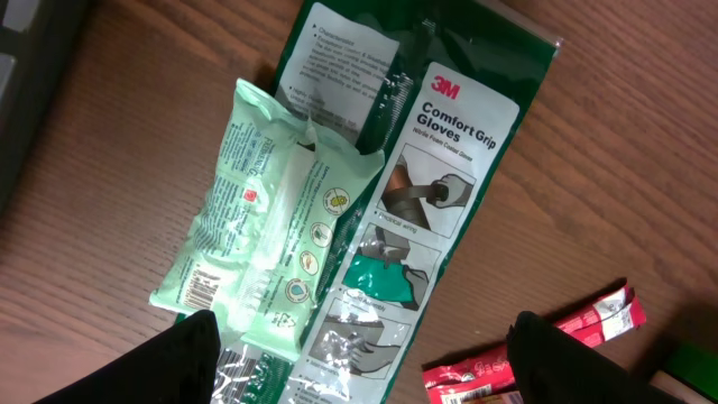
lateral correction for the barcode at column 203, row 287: left
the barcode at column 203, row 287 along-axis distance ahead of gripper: 7.4 centimetres
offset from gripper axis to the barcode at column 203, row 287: left by 7.9 centimetres / down by 4.7 centimetres
